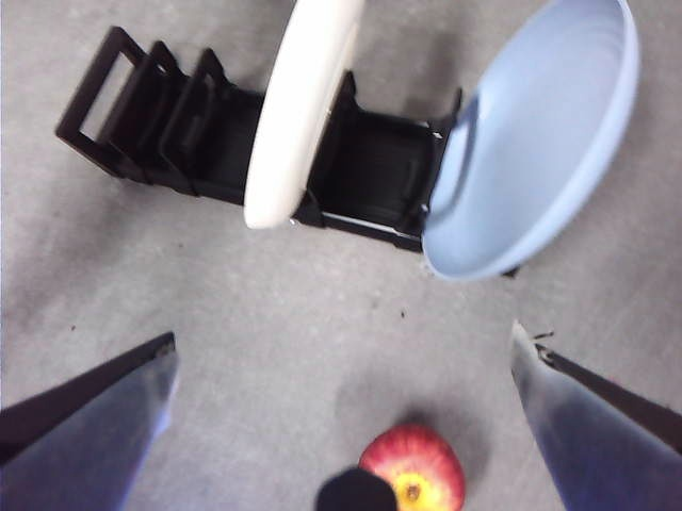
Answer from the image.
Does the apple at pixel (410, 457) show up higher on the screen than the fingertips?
No
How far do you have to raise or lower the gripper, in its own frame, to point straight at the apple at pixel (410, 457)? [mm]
Down 154 mm
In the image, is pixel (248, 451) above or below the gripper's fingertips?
Below
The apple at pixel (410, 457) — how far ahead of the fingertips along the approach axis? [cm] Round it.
12 cm
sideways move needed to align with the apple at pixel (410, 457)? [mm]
Right 38 mm
